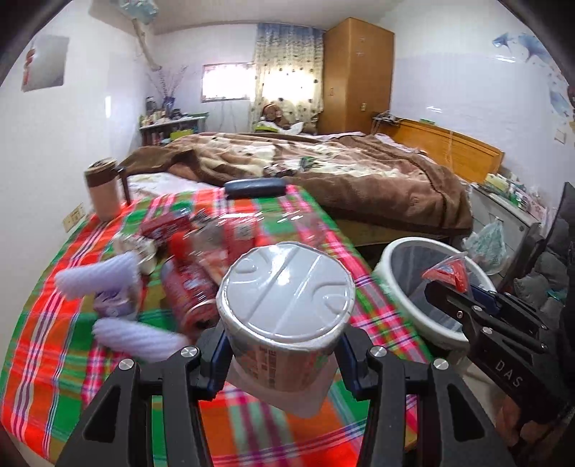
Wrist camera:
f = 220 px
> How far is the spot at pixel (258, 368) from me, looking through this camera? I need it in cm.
about 8 cm
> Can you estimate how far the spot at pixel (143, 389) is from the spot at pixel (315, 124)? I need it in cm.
about 296 cm
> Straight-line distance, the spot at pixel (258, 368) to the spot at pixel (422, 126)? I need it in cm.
about 203 cm
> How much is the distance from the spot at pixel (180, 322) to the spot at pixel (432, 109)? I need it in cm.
about 212 cm
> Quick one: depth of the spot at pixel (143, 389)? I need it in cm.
about 6 cm
